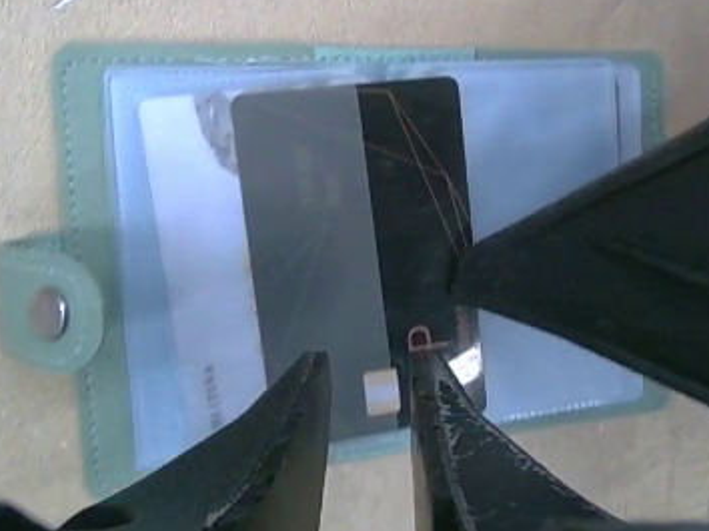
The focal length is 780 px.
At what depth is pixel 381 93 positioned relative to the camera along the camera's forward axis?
189mm

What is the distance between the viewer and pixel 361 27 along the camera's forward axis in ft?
0.635

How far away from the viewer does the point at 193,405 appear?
0.192 m

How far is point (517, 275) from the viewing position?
0.178 meters

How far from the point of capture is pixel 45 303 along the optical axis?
0.542ft

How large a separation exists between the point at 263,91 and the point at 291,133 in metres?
0.012

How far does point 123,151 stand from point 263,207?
0.034 m

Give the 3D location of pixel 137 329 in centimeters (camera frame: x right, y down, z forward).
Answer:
(-5.0, 1.5, 18.6)

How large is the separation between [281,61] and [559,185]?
7.8cm

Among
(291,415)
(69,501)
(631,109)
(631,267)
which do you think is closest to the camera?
(291,415)

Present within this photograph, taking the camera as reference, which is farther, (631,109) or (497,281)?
(631,109)

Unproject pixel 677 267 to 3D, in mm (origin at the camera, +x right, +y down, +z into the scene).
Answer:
(66, 0, 155)

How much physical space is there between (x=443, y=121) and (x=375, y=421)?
0.255 ft

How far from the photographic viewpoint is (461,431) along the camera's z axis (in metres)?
0.101

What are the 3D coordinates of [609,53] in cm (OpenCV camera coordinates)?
(7.2, -6.0, 21.2)

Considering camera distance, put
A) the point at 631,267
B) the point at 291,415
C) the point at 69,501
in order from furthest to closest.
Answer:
the point at 69,501
the point at 631,267
the point at 291,415

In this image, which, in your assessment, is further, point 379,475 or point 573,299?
point 379,475

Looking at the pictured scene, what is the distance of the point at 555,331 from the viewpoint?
0.176 metres

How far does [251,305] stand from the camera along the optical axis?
0.193m

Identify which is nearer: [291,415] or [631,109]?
[291,415]

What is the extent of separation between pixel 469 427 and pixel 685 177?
0.272 ft

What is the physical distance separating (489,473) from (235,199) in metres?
0.117

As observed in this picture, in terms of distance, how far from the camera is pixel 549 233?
0.172 metres
